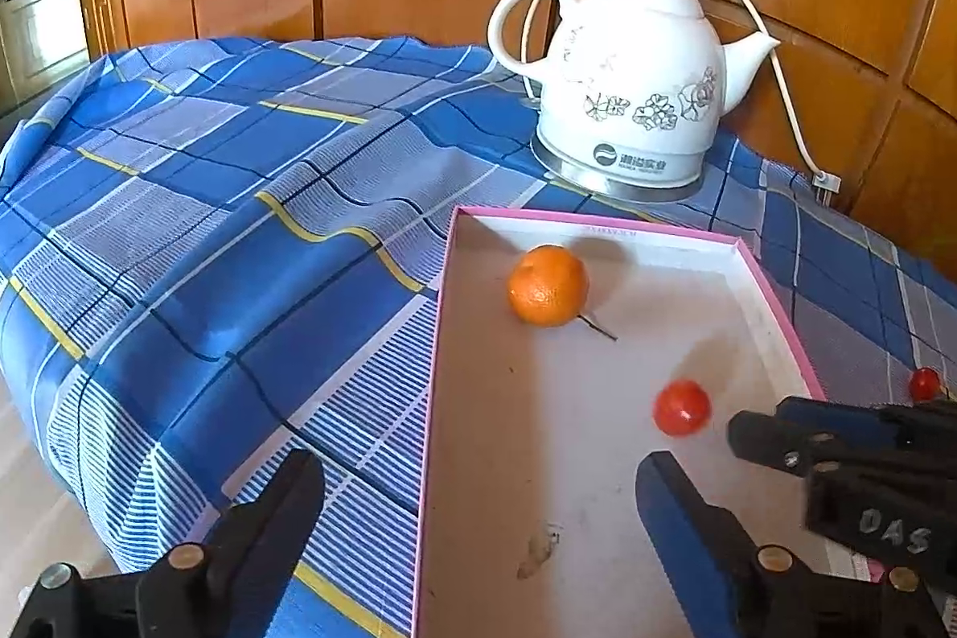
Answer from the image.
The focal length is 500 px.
Which half of the picture would contain the white electric kettle, right or left, after a flip that keeps the left and right edges where they are?
right

Would shoving the white electric kettle leftward bring it closer to the middle of the picture?
yes

